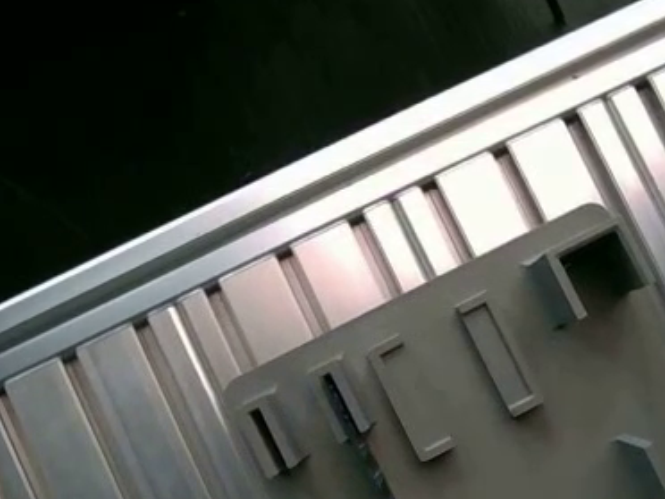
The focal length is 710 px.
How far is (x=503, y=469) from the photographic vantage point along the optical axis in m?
0.323

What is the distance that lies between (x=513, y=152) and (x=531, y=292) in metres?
0.071

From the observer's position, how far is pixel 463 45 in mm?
1211

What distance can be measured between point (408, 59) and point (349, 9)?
134mm

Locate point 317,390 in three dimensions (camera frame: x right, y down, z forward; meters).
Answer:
(-0.007, 0.064, 0.321)

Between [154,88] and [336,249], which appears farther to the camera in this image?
[154,88]

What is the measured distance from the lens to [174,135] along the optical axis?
4.095 ft

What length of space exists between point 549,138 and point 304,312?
0.150 meters

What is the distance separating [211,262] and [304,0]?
99.6cm

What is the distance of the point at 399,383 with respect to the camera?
1.073ft

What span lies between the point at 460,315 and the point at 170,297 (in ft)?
0.470

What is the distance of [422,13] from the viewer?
123.1 centimetres

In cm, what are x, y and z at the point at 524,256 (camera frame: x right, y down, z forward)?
(9.3, 0.3, 34.0)

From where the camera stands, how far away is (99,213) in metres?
1.242

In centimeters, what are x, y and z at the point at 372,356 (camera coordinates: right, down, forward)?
(1.9, 5.0, 32.8)

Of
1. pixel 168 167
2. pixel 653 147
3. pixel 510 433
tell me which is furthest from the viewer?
pixel 168 167

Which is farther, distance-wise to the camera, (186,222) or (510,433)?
(186,222)

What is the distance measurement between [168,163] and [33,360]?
90.9 cm

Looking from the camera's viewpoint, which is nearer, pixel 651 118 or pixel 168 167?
pixel 651 118

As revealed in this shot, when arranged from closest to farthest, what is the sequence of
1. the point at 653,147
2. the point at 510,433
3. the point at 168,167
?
the point at 510,433
the point at 653,147
the point at 168,167

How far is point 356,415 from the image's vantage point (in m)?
0.313

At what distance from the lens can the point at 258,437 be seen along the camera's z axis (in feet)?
1.040

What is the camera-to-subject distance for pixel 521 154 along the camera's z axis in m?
0.354
